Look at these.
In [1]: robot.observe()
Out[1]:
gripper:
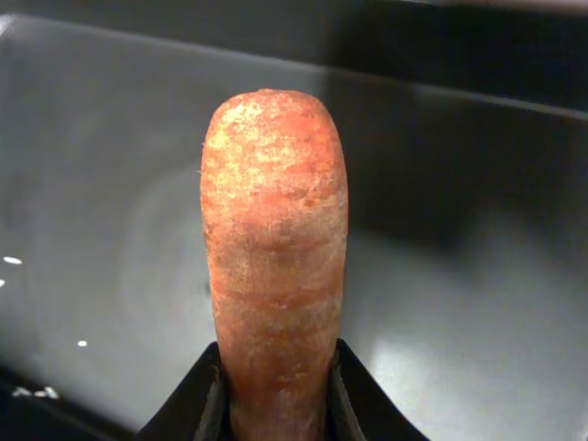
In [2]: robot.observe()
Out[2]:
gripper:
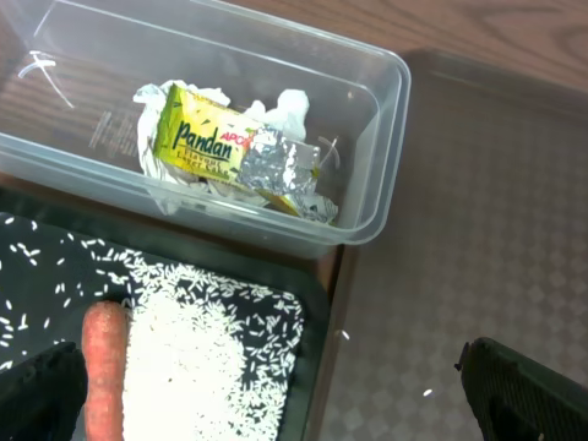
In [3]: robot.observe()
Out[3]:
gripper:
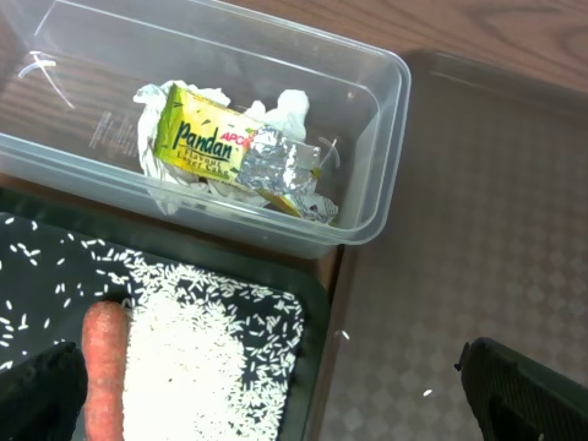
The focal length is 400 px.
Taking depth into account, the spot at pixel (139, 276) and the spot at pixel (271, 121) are 6 inches apart.
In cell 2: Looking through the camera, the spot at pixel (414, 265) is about 12 inches away.
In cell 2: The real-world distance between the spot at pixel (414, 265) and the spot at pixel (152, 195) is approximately 8 inches.
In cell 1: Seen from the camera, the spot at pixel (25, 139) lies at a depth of 6 inches.
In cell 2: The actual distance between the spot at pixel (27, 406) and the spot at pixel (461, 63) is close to 16 inches.
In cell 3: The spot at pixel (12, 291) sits 11 inches from the camera.
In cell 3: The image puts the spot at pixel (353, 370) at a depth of 11 inches.
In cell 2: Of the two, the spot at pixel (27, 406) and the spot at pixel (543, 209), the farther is the spot at pixel (543, 209).
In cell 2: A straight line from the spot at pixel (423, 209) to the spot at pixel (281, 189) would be 5 inches long.
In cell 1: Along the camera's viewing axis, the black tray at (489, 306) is 5 inches out.
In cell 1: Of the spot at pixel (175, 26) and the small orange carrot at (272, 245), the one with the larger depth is the spot at pixel (175, 26).
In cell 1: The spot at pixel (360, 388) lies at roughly 3 inches from the camera.
